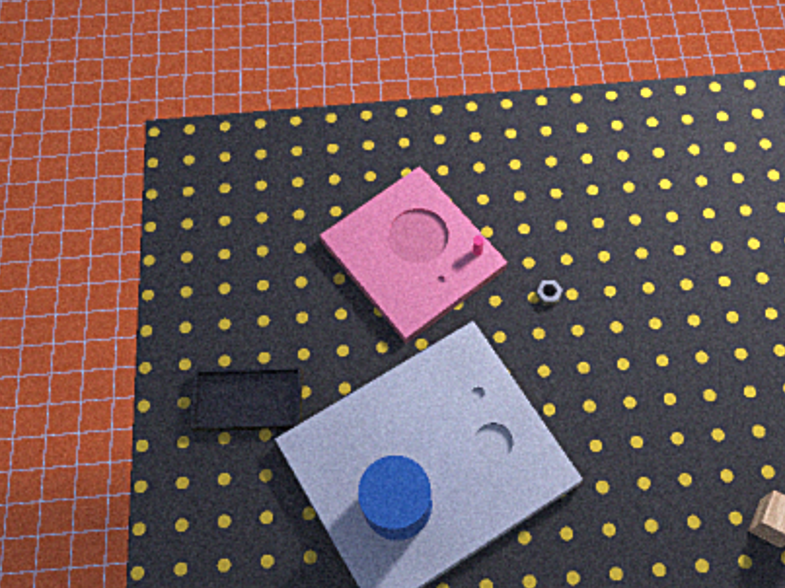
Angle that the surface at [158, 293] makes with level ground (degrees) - 0°
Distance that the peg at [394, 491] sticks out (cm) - 5.2cm
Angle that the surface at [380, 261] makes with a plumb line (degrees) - 89°
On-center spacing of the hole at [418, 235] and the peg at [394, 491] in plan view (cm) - 23.8cm
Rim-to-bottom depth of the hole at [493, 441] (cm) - 0.5cm
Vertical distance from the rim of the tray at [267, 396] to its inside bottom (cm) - 0.9cm
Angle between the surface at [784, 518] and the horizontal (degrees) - 1°
